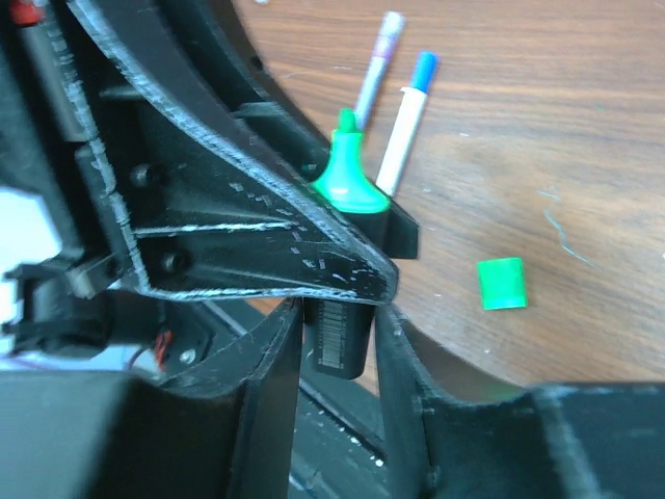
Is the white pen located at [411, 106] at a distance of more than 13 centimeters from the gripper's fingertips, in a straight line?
Yes
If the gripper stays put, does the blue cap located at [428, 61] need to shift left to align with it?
Yes
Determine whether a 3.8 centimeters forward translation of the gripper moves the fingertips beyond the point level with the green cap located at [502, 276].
No
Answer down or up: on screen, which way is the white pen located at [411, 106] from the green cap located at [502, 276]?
Up
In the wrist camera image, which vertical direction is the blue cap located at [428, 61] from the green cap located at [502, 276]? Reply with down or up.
Up
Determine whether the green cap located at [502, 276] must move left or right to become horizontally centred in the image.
Left
